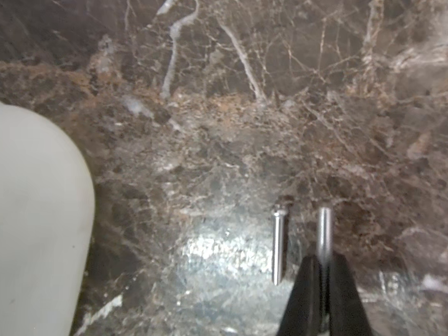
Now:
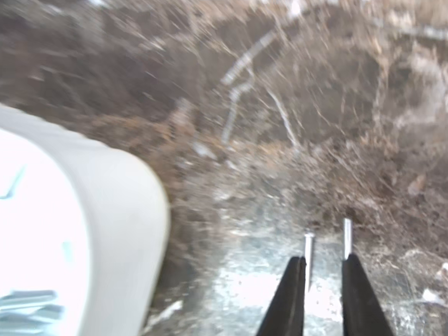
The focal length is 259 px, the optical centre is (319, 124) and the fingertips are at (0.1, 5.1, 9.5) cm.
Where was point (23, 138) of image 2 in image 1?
out of view
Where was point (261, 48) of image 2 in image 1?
out of view
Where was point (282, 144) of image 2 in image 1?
[241, 96]
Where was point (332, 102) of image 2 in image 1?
[308, 37]
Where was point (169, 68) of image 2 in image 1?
out of view
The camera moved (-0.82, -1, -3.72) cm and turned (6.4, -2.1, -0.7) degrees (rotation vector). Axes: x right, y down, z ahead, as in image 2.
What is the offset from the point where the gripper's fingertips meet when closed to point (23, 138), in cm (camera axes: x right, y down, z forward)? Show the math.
In image 1: out of view, so can't triangulate
Depth ~ 9.8 cm
Right of the camera = (x - centre x) * depth / focal length = (23 - 319) * 9.8 / 259 = -11.2 cm
Down from the camera = (y - centre y) * depth / focal length = (138 - 124) * 9.8 / 259 = 0.5 cm
Offset = (right, down, depth) - fingertips = (-11.2, 0.5, 9.8) - (0.1, 5.1, 9.5) = (-11.3, -4.6, 0.3) cm
Would the fingertips close on that exact spot? no
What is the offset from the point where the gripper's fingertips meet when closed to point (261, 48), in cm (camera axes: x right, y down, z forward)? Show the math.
In image 1: out of view, so can't triangulate
Depth ~ 15.9 cm
Right of the camera ~ -3.6 cm
Down from the camera ~ -4.4 cm
Offset = (right, down, depth) - fingertips = (-3.6, -4.4, 15.9) - (0.1, 5.1, 9.5) = (-3.7, -9.5, 6.4) cm
Would the fingertips close on that exact spot? no
